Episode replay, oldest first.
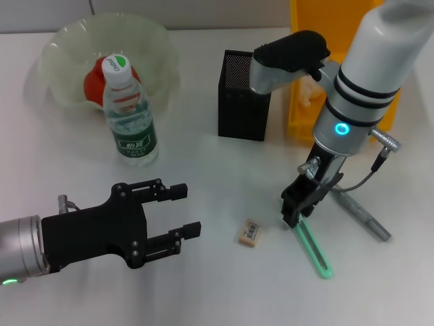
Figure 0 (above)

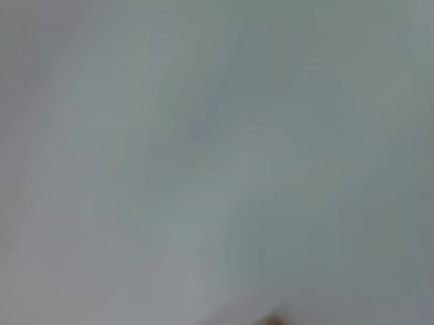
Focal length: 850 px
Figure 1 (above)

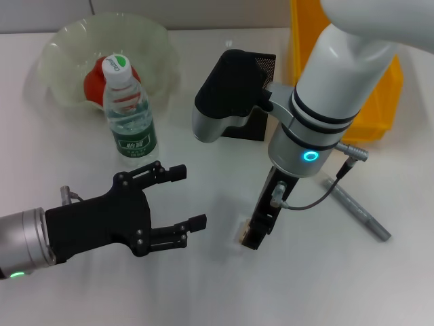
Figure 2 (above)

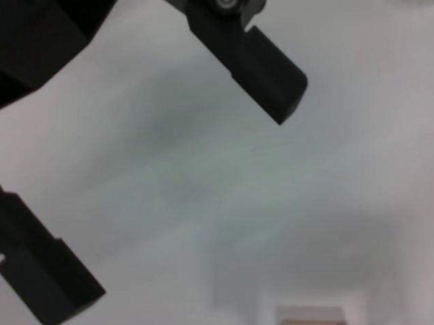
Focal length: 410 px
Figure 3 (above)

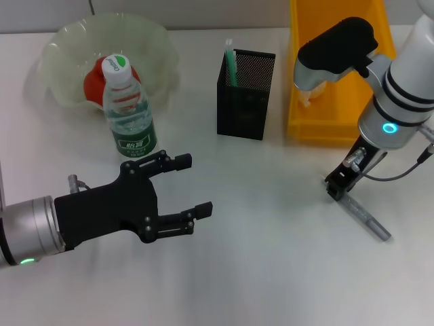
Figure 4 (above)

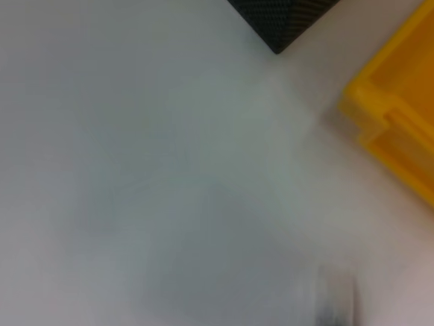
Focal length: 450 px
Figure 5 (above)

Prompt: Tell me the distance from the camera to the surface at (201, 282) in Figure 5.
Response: 19.1 cm.

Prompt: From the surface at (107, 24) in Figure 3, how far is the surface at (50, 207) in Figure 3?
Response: 11.0 cm.

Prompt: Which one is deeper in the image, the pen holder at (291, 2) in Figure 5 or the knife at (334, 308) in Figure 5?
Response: The knife.

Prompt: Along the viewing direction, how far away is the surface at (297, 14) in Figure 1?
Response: 19.1 cm.

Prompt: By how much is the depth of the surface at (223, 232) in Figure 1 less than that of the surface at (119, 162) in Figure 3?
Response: 3.0 cm.

